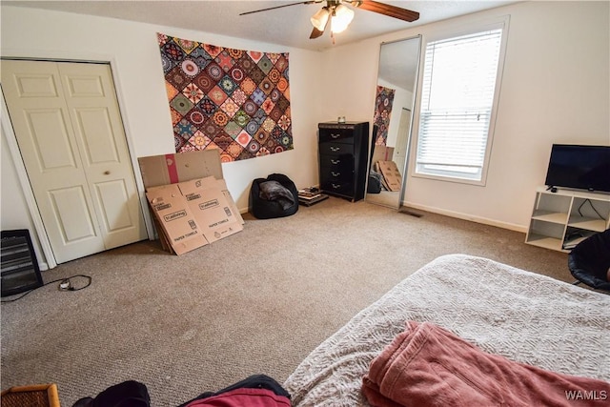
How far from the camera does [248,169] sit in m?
4.04

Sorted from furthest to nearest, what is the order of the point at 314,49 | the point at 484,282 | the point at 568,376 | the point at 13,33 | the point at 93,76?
the point at 314,49, the point at 93,76, the point at 13,33, the point at 484,282, the point at 568,376

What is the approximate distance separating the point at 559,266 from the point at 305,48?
413cm

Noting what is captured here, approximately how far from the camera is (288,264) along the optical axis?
266 centimetres

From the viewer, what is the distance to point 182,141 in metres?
3.34

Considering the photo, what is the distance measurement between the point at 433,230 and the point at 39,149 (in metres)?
4.07

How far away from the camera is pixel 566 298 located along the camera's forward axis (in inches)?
44.8

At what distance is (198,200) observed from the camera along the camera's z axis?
3.34 metres

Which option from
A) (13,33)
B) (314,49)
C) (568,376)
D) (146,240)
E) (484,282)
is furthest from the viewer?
(314,49)

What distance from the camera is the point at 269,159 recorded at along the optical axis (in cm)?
426

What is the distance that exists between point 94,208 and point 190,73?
1.80m

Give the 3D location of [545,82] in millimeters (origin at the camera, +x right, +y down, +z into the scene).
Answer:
(2356, -1185, 2740)

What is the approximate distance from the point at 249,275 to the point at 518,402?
2.07 meters

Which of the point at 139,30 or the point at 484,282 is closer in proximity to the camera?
the point at 484,282

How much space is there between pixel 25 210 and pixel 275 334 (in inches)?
100

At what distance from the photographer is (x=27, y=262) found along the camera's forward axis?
94.9 inches

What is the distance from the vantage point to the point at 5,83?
91.4 inches

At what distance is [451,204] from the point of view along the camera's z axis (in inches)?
144

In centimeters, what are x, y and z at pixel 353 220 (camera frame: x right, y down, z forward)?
(63, 22, 365)

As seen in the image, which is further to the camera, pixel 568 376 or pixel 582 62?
pixel 582 62

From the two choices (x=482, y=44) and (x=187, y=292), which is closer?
(x=187, y=292)

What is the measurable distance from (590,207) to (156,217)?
14.4 feet

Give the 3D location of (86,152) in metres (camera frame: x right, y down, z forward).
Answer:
(-2.17, -0.51, 2.78)
